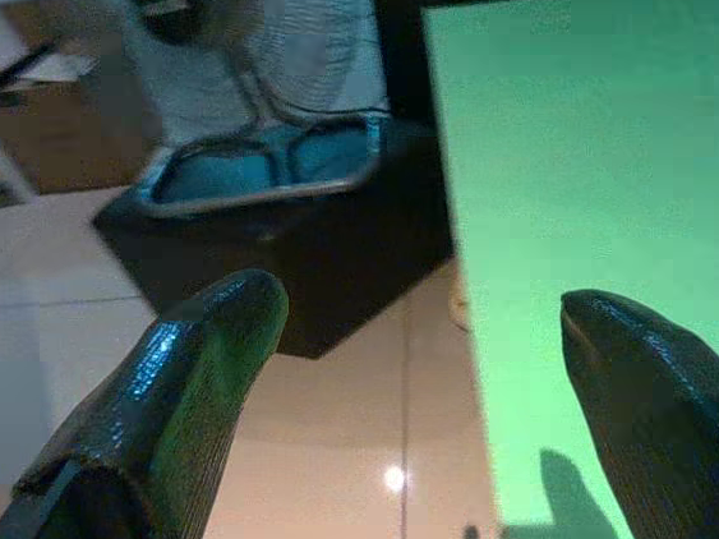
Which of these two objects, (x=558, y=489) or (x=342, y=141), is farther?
(x=342, y=141)

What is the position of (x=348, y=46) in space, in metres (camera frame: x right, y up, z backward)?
(-0.016, 0.299, -0.691)

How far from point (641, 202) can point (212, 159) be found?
2.418ft

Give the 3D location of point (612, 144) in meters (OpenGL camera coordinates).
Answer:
(0.173, 0.085, -0.349)

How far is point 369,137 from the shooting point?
32.90 inches

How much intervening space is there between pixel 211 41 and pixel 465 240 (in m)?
0.510

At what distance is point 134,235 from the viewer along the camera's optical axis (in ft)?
2.777

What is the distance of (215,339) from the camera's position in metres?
0.078

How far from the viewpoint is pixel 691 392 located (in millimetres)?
65

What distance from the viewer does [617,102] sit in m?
0.385

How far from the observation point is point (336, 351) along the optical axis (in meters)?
0.927

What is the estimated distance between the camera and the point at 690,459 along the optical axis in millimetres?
65

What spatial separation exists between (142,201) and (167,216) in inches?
2.33

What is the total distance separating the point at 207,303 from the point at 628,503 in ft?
0.234

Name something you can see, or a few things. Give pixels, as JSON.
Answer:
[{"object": "tiled floor", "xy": [328, 463]}]

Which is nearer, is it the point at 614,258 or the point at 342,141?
the point at 614,258

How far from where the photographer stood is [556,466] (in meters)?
0.208

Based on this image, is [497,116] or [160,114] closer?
[497,116]
